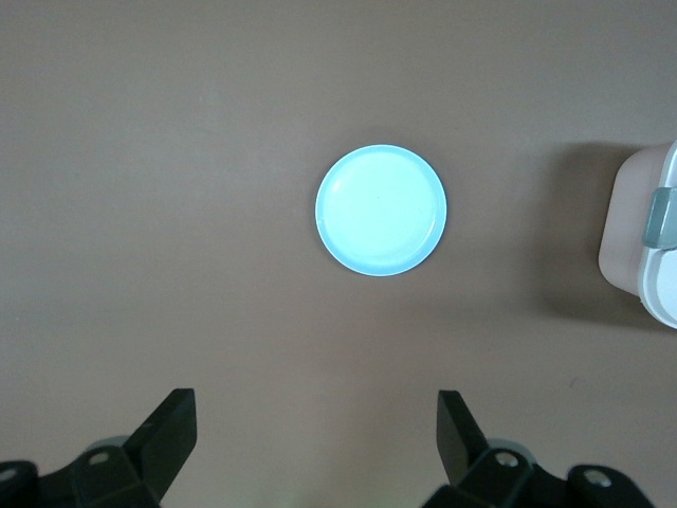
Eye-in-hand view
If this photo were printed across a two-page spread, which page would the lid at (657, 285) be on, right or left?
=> Right
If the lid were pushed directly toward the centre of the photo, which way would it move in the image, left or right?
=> Left
